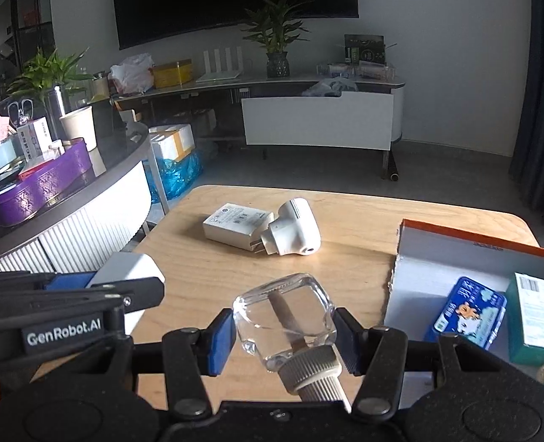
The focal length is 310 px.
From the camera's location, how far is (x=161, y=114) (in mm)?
1467

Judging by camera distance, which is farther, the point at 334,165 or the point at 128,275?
the point at 334,165

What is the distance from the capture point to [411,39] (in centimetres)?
117.7

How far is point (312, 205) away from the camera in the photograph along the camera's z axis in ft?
1.489

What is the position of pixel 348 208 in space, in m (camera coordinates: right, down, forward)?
(0.108, -0.018, 0.439)

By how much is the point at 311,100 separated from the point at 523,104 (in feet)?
3.420

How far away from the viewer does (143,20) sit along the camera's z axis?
140.2 centimetres

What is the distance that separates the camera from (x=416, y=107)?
1360mm

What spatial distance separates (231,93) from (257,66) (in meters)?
0.205

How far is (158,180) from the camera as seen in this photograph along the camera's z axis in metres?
0.827

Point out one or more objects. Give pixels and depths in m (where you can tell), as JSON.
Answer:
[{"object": "orange-rimmed box", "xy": [486, 246], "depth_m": 0.287}, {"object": "teal carton", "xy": [539, 316], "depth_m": 0.201}, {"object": "purple tray", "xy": [36, 194], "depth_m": 0.416}, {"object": "blue tin", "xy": [472, 316], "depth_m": 0.220}, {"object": "clear glass bottle", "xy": [286, 318]}, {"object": "TV stand", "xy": [318, 118], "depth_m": 1.141}]

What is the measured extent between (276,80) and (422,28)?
2.409 feet

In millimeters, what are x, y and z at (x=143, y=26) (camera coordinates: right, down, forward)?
(-726, -1111, 1426)

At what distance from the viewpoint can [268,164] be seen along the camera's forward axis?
4.937ft

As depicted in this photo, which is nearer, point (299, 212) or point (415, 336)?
point (415, 336)

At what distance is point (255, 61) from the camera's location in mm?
1430

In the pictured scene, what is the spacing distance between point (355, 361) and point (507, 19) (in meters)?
1.670

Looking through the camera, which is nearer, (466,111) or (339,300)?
(339,300)
